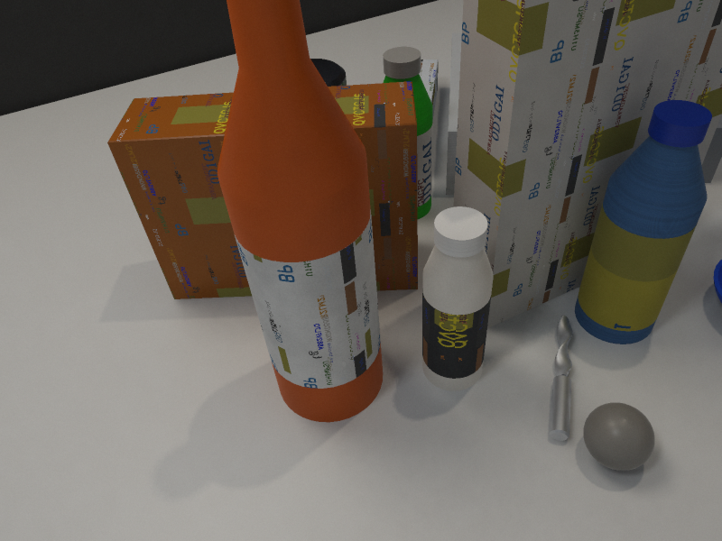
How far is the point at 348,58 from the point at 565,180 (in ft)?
1.693

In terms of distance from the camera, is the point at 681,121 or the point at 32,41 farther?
the point at 32,41

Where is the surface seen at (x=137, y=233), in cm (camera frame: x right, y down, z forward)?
(-21.5, -3.6, 56.5)

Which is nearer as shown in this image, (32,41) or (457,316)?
(457,316)

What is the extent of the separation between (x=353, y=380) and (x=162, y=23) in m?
0.634

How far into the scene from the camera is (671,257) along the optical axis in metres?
0.370

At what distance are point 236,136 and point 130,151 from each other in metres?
0.159

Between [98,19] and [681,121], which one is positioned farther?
[98,19]

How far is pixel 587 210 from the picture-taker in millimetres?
411

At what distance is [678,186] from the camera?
34.0 cm

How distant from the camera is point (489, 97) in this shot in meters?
0.335

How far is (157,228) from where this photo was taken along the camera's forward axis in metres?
0.441

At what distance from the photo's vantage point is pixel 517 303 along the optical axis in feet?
1.460

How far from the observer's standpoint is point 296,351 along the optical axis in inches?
13.71

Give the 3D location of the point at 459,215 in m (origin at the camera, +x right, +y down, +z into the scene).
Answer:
(0.057, -0.031, 0.337)

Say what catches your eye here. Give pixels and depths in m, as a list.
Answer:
- ball (618, 436): 0.338 m
- bottle (456, 299): 0.346 m

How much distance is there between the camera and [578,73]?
326mm

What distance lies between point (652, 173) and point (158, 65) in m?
0.697
